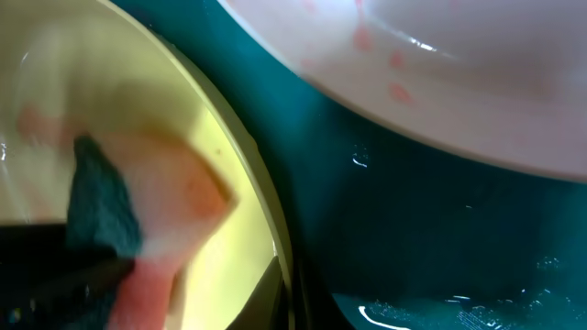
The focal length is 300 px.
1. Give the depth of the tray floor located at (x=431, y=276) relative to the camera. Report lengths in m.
0.083 m.
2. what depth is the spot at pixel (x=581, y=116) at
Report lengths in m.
0.060 m.
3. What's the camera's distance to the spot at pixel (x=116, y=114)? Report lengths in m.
0.122 m.
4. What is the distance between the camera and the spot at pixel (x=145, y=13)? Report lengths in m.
0.103 m.
